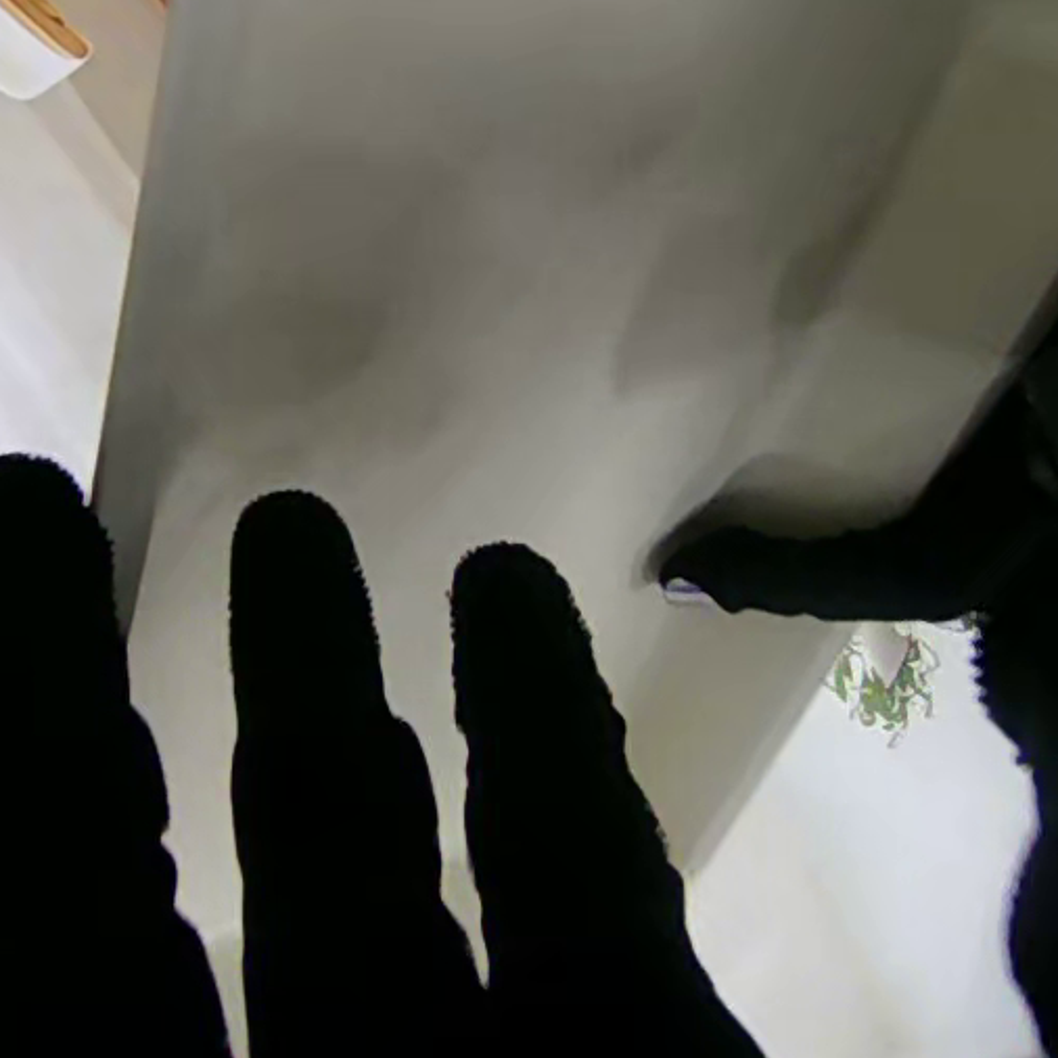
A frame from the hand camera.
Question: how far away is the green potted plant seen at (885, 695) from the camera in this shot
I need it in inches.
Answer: 29.4 inches

